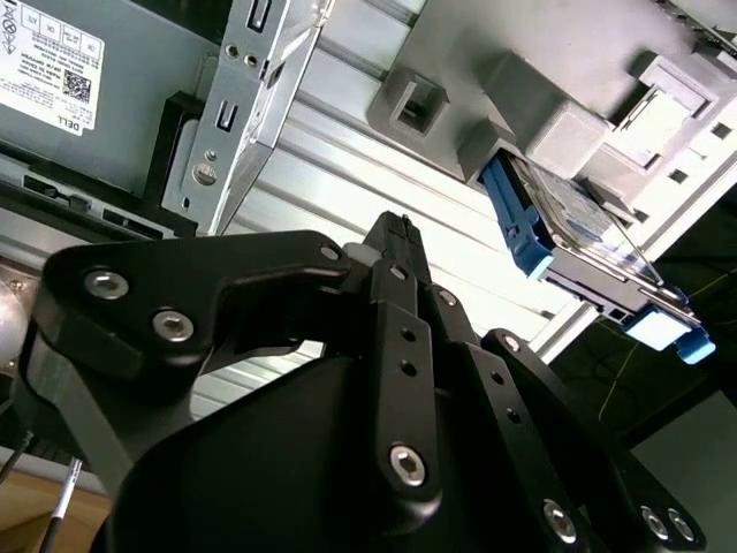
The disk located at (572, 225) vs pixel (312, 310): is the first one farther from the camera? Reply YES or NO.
YES
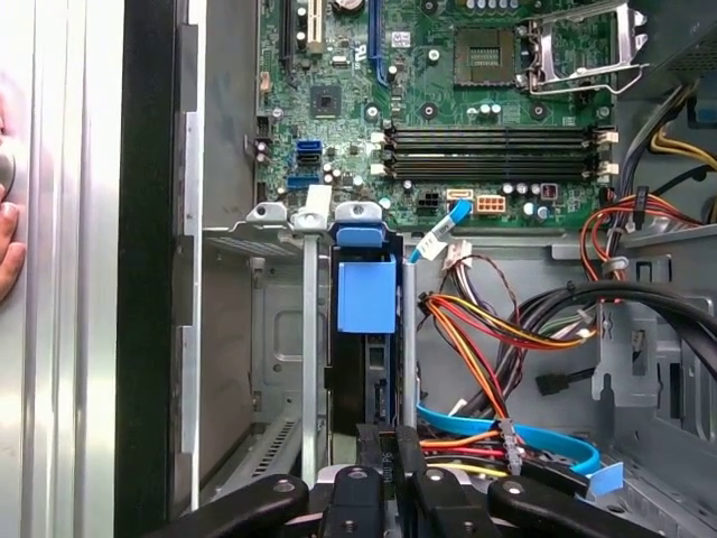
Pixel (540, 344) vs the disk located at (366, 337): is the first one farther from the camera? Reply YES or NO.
YES
